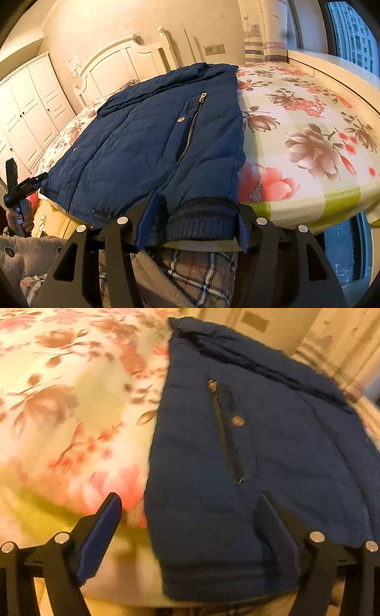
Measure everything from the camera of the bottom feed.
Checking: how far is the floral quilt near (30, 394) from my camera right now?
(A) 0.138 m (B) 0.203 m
A
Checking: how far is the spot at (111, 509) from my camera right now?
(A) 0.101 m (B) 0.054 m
A
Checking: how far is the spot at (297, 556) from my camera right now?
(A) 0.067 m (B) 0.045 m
A
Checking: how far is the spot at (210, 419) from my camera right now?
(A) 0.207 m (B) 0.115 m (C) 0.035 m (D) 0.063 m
A
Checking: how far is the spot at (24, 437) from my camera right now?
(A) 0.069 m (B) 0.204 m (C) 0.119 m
C
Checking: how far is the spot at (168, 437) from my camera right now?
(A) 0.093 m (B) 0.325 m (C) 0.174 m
C
